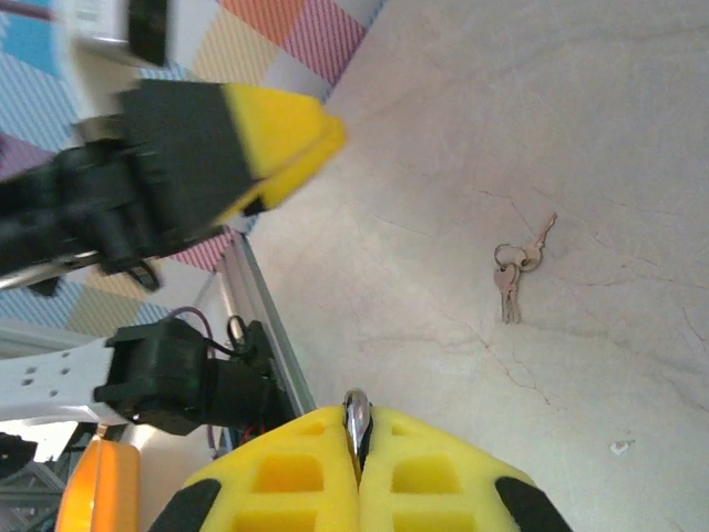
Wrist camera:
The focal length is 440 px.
Input: Which of the two, the surface at (277, 128) or the surface at (546, 335), is further from the camera?
A: the surface at (546, 335)
B: the surface at (277, 128)
Output: A
Input: Between the surface at (277, 128) and the surface at (270, 320), what's the distance?
A: 51.9 cm
B: 36.2 cm
C: 74.3 cm
Output: B
Input: distance camera the surface at (53, 509)
A: 522.7 cm
B: 86.6 cm
C: 157.7 cm
D: 287.1 cm
Output: D
Input: What's the z-distance of the surface at (462, 315) from the camera?
A: 18.1 cm
B: 29.4 cm
Output: B
Input: Which object lies further away from the lens, the surface at (270, 320) or the surface at (381, 275)?
A: the surface at (270, 320)
B: the surface at (381, 275)
Output: A
Input: Depth to the surface at (697, 347), please.
A: 19.0 cm
B: 34.9 cm
Output: A
Input: Estimate how far the surface at (462, 315) lies from the surface at (53, 509) in the physical scene.
A: 257.8 cm
B: 364.6 cm
Output: B
Input: If you stretched a string from the surface at (381, 275) straight to the surface at (546, 335), how long would it be?
A: 7.5 cm
B: 33.1 cm
C: 15.8 cm
D: 69.6 cm
Output: C
